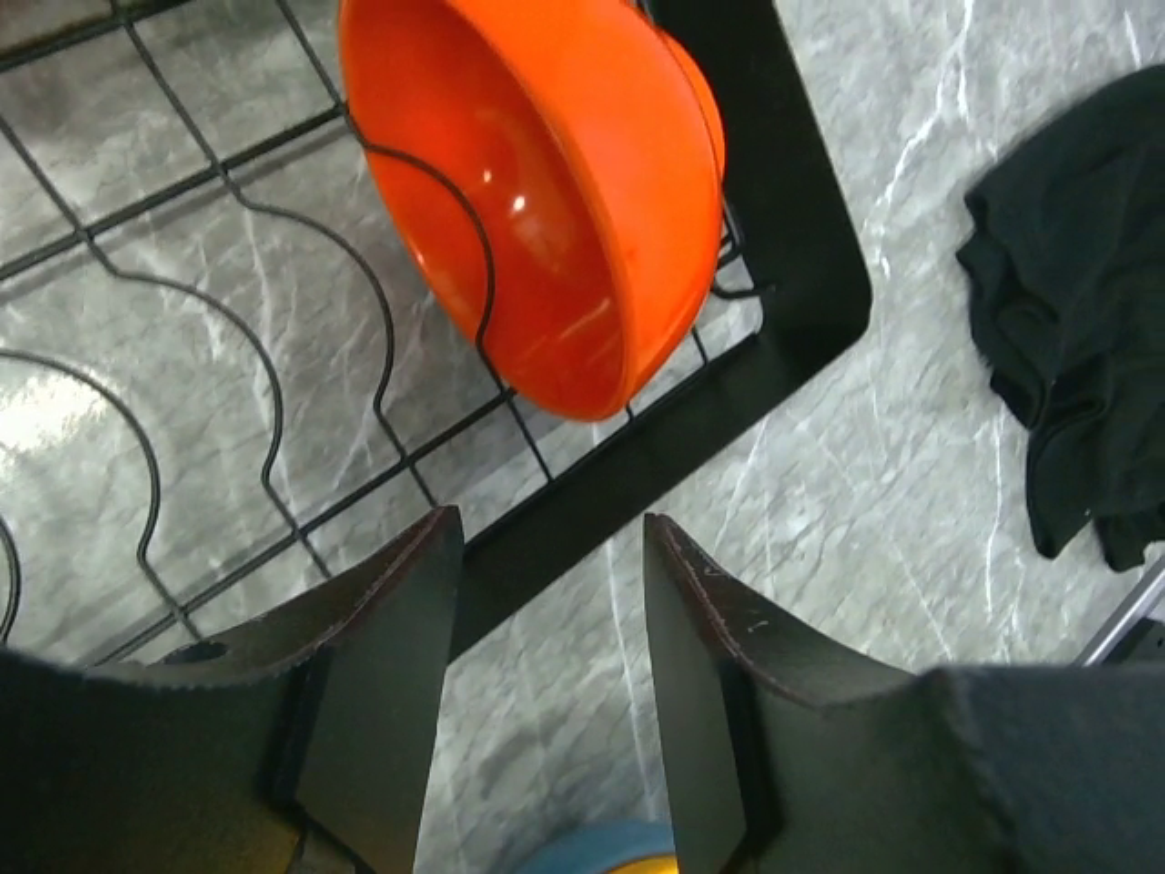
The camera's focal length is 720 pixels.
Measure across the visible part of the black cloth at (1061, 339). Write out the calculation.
True size ~ 22.2 cm
Edges: (1061, 117), (1061, 550)
Size in the image = 550 - 117 = 433 px
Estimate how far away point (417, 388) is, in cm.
22.9
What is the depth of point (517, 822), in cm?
26.4
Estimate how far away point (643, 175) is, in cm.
13.0
